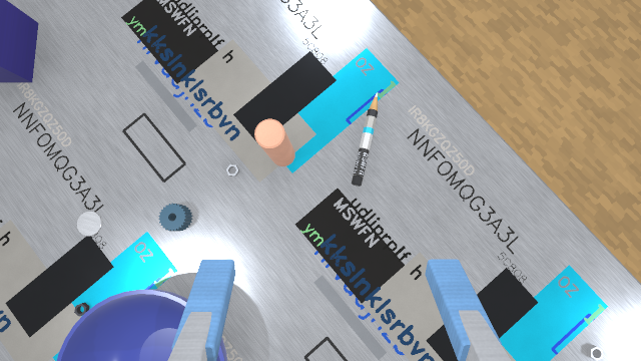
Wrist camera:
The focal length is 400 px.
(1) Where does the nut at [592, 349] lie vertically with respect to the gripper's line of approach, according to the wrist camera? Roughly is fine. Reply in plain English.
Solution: You need 18cm down.
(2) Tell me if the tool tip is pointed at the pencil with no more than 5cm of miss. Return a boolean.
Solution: False
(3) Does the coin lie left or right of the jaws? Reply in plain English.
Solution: From what I can see, left.
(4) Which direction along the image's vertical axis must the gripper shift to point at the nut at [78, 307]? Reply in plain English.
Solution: Move the hand down.
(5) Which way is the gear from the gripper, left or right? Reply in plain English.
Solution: Left, I think.
